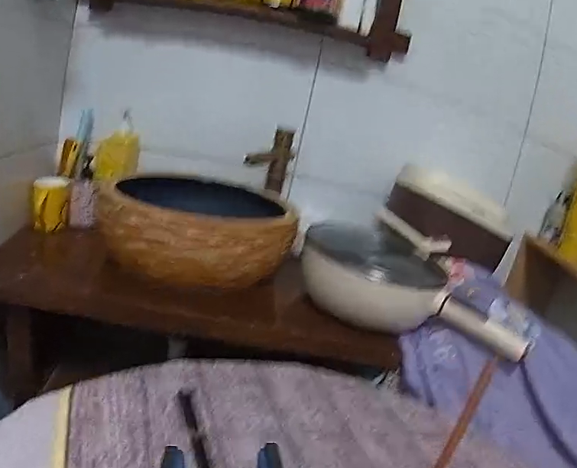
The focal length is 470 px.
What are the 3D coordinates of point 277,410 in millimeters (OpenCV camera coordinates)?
(-11, 212, 539)

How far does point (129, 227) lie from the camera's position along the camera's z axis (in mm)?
742

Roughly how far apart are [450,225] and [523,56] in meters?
0.591

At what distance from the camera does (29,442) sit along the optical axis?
1.219 feet

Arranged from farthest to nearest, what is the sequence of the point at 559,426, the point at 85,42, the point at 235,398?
the point at 85,42 > the point at 559,426 > the point at 235,398

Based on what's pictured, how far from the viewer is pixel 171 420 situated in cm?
46.4

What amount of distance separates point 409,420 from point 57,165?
97.2 centimetres

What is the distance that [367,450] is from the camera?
1.654 feet

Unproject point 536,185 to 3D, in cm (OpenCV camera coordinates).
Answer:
(71.4, -17.1, 121.9)

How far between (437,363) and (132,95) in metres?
0.889

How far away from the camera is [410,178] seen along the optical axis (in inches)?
40.04

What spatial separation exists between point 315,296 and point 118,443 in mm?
492

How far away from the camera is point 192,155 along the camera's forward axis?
3.659 feet

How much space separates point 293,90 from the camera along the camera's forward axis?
1.097 meters

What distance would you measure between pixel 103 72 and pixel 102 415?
2.870 feet

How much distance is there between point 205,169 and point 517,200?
0.853m

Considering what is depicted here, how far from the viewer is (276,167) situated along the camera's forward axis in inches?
41.78

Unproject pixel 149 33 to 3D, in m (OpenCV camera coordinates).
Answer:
(-0.308, -0.496, 1.020)

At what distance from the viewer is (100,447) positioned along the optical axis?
15.49 inches

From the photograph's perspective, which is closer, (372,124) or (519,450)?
(519,450)

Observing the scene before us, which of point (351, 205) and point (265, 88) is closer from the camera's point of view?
point (265, 88)

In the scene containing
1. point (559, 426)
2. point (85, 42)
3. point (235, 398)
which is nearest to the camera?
point (235, 398)

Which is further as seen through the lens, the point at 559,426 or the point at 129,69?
the point at 129,69
